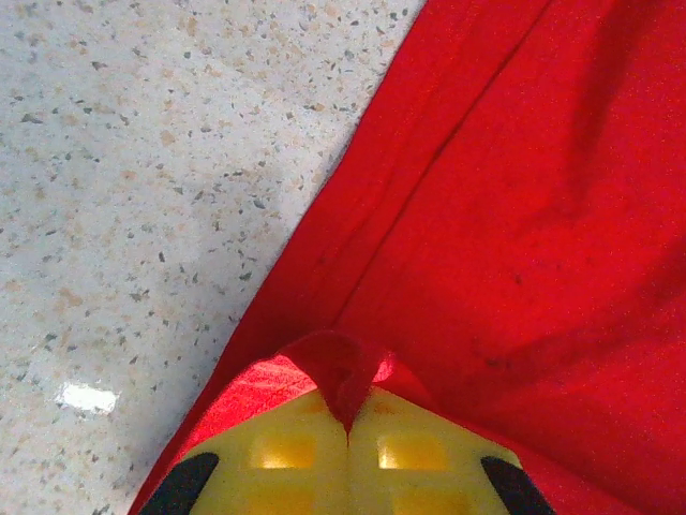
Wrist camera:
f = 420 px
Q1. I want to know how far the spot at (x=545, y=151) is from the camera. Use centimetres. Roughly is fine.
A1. The camera is 17 cm from the spot at (x=545, y=151).

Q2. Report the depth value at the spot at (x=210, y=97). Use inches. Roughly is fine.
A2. 5 in, roughly.

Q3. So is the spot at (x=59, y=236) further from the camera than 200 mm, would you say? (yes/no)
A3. no

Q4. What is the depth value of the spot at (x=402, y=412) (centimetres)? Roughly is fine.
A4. 8 cm, roughly.

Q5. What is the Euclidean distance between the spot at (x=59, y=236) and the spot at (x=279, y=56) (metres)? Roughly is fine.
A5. 0.09 m

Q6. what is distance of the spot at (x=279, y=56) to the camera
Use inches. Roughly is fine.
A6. I'd say 6 in.

